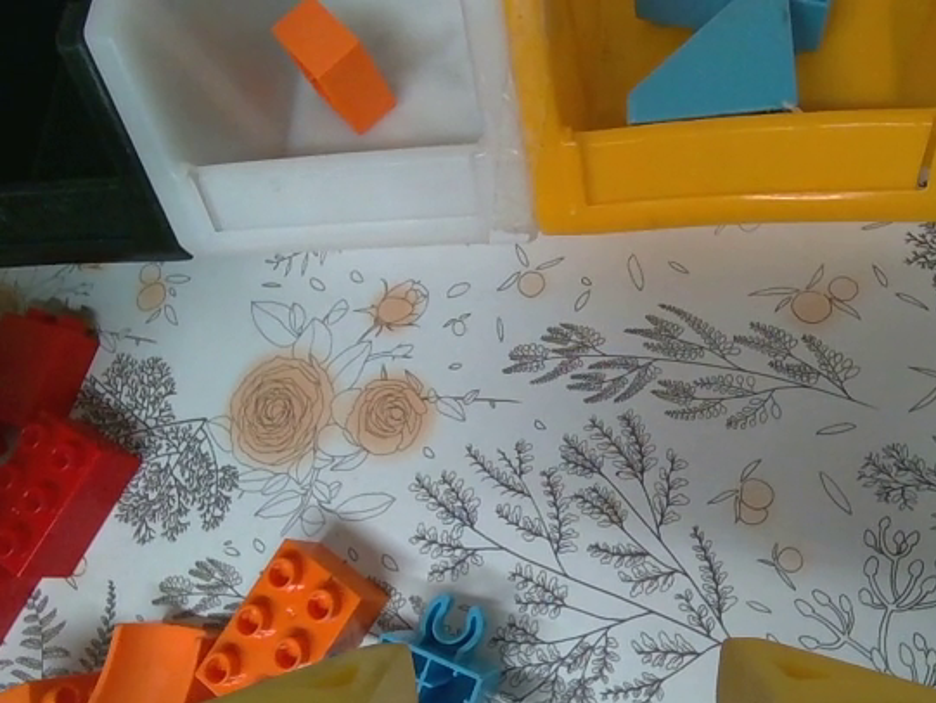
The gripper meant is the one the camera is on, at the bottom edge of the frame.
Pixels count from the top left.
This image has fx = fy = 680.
Q1. From the wrist cam's point of view, where is the orange lego relative to the gripper's aim, horizontally and vertically?
A1. left 7.6 cm and up 8.4 cm

Q2. Sideways adjustment for the orange-yellow bin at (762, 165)?
A2. right 5.4 cm

Q3. tool tip to the orange studded brick, distance please
A3. about 13.2 cm

Q4. How much up or down, in gripper terms, separates the jaws' aim from the orange-yellow bin?
A4. up 5.6 cm

Q5. If the hand keeps moving straight where it points, how far until the fingertips are level with the orange-yellow bin?
A5. about 11.9 cm

Q6. How far must you still advance to be level with the orange lego?
A6. about 18.7 cm

